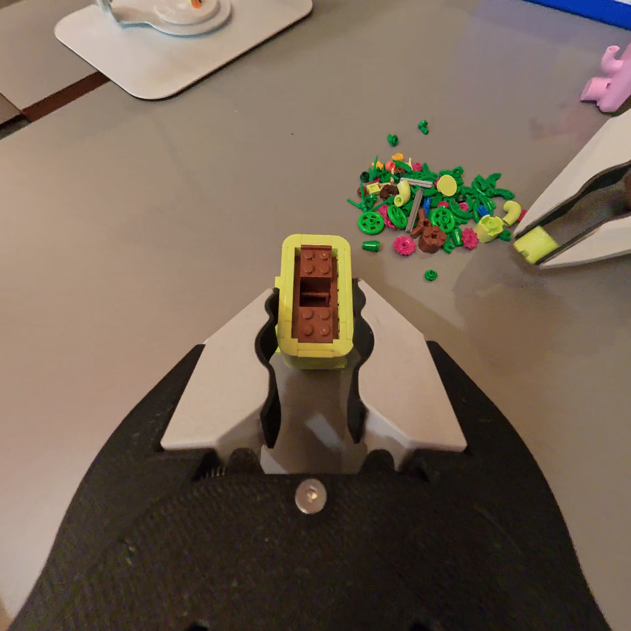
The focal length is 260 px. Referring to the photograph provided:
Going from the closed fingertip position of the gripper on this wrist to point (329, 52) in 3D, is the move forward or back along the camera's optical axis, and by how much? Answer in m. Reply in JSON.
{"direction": "forward", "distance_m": 0.110}

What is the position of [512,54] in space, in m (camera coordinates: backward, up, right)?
(-0.267, 0.263, 0.199)

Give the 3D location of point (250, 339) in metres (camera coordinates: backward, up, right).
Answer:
(-0.095, -0.009, -0.023)

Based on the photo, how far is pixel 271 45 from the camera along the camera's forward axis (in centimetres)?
26.4

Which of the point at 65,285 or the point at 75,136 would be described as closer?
the point at 65,285

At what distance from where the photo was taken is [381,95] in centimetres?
24.3

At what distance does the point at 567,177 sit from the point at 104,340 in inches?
10.68

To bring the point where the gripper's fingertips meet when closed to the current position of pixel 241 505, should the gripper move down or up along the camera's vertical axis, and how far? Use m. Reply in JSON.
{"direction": "down", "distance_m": 0.049}

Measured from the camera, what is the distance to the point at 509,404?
15.4 cm

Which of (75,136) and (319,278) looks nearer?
(319,278)

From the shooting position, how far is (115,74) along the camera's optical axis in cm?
23.9

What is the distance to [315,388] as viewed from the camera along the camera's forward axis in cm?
15.4

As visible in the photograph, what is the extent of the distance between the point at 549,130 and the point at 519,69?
84 millimetres

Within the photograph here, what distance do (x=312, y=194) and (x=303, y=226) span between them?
1.22 inches

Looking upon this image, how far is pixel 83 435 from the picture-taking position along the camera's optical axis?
0.143 metres

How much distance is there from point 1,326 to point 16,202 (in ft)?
0.322

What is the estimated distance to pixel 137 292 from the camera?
0.172 m

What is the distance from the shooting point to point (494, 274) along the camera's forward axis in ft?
0.599

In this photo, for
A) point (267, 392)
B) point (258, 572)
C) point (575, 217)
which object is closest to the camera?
point (258, 572)

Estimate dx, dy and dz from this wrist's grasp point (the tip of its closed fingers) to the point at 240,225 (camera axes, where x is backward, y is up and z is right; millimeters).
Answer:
(-39, 51, -55)

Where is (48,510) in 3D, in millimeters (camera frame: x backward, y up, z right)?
(-131, -97, -133)

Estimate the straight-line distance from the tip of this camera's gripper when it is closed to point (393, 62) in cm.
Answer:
26.8

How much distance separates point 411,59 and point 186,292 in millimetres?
310

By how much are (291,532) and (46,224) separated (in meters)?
0.256

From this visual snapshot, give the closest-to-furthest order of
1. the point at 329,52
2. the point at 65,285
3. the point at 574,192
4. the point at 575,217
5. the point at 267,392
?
1. the point at 267,392
2. the point at 574,192
3. the point at 65,285
4. the point at 575,217
5. the point at 329,52

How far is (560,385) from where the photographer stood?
0.518ft

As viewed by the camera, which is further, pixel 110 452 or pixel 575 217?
pixel 575 217
